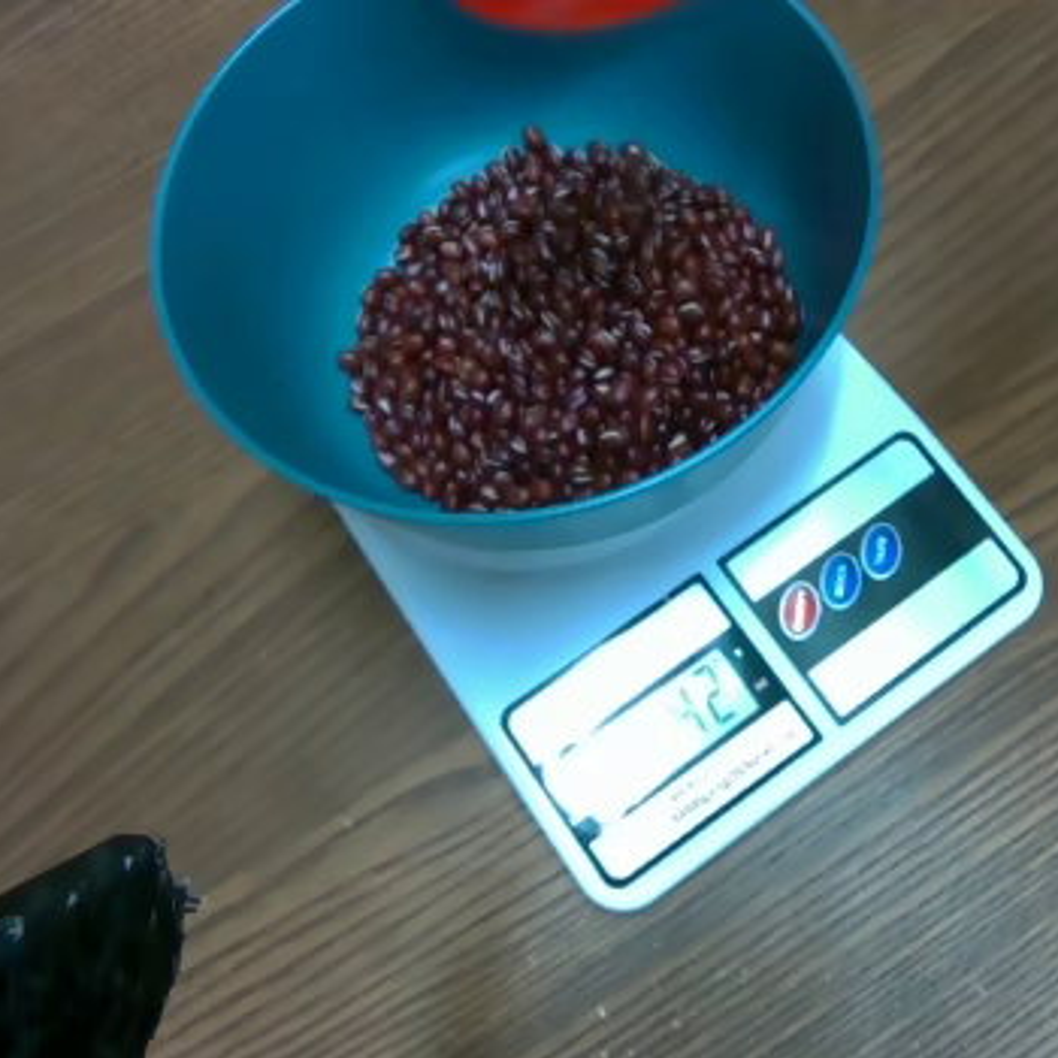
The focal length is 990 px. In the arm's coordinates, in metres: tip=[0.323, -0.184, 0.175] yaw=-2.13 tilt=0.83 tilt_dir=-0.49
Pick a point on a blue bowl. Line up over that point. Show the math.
Blue bowl: pixel (373, 95)
Spot straight below the gripper: (704, 919)
Error right in the image ≈ -0.087 m
Error up in the image ≈ 0.212 m
Image right, in the arm's axes = (cos(yaw), sin(yaw)) = (cos(-2.13), sin(-2.13)) = (-0.531, -0.848)
Image up, in the arm's axes = (-sin(yaw), cos(yaw)) = (0.848, -0.531)
Move = error right · image right + error up · image up = -0.087 · (-0.531, -0.848) + 0.212 · (0.848, -0.531) = (0.226, -0.039) m
New position = tip + move = (0.323, -0.184) + (0.226, -0.039) = (0.549, -0.223) m
Distance to move = √(0.226² + (-0.039)²) = 0.229 m
Lined up already (within 0.02 m)? 0.229 ≥ 0.02, so no
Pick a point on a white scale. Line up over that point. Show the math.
White scale: pixel (675, 663)
Spot straight below the gripper: (704, 919)
Error right in the image ≈ -0.006 m
Error up in the image ≈ 0.065 m
Image right, in the arm's axes = (cos(yaw), sin(yaw)) = (cos(-2.13), sin(-2.13)) = (-0.531, -0.848)
Image up, in the arm's axes = (-sin(yaw), cos(yaw)) = (0.848, -0.531)
Move = error right · image right + error up · image up = -0.006 · (-0.531, -0.848) + 0.065 · (0.848, -0.531) = (0.058, -0.029) m
New position = tip + move = (0.323, -0.184) + (0.058, -0.029) = (0.381, -0.213) m
Distance to move = √(0.058² + (-0.029)²) = 0.065 m
Lined up already (within 0.02 m)? 0.065 ≥ 0.02, so no
